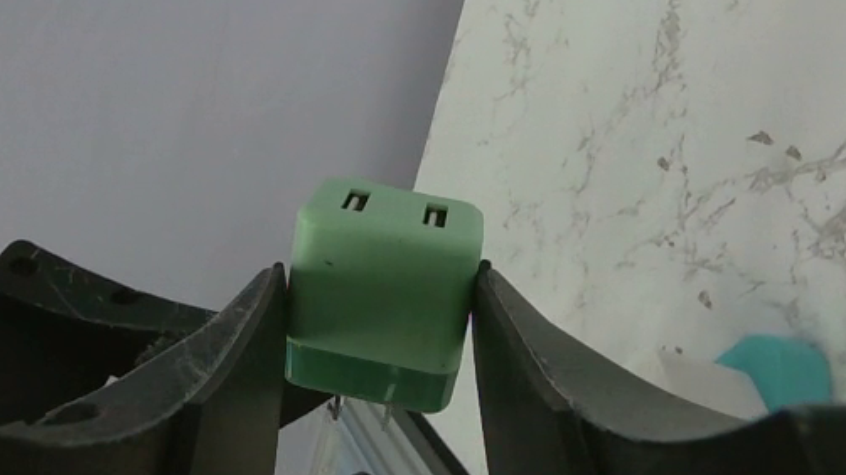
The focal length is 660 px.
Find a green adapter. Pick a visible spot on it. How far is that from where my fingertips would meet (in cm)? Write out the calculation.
Where the fingertips would meet: pixel (382, 282), depth ~ 14.9 cm
Green adapter: pixel (385, 265), depth ~ 13.6 cm
Ahead = object depth - fingertip depth = 13.6 - 14.9 = -1.3 cm
Right of the fingertips ~ 0.1 cm
Down from the fingertips ~ -0.5 cm
Straight-line distance = sqrt(ahead**2 + right**2 + down**2) = sqrt((-1.3)**2 + 0.1**2 + (-0.5)**2) = 1.4 cm
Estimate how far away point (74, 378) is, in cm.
20.3
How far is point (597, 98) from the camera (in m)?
0.457
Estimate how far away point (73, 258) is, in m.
0.612
